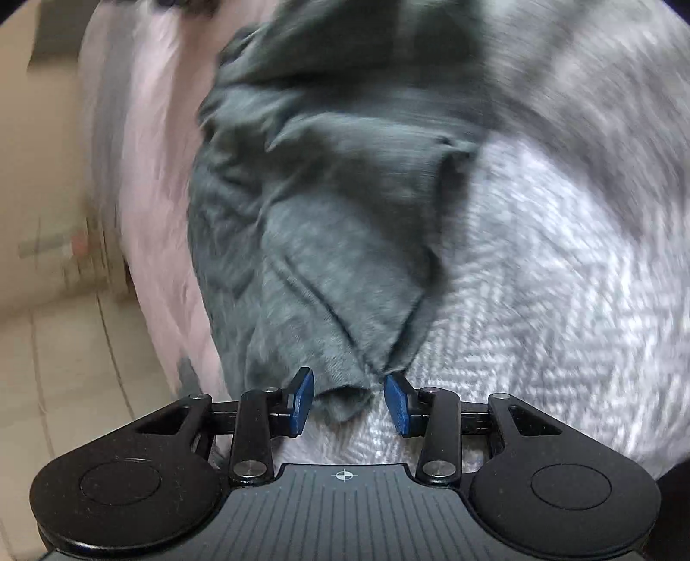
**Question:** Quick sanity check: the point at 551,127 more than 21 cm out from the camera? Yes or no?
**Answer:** No.

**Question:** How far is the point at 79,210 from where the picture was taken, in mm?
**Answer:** Close to 1508 mm.

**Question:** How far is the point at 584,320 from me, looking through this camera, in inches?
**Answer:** About 3.3 in.

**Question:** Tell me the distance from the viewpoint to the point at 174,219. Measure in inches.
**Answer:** Somewhere near 19.2 in.

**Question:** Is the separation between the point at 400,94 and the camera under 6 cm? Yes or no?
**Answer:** No.

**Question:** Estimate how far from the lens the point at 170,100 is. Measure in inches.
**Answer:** The point at 170,100 sits about 17.0 in away.

